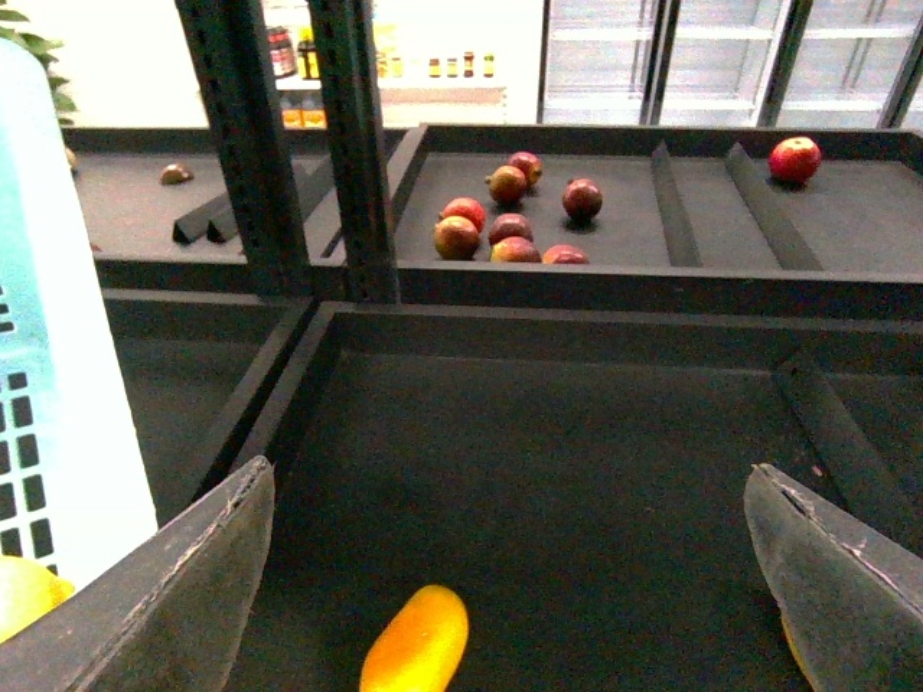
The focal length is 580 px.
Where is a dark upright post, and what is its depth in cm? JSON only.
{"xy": [349, 143], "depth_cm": 70.3}
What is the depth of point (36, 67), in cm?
24.4
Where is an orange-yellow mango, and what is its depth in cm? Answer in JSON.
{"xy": [417, 640], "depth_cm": 44.4}
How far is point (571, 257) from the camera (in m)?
0.92
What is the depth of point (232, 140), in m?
0.70
